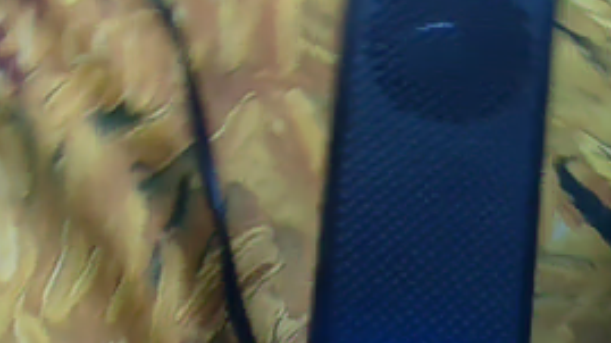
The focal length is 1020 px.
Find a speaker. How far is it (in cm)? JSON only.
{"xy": [430, 221], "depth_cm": 26.8}
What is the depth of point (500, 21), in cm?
27.1
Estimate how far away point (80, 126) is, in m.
0.31
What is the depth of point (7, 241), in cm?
31.0
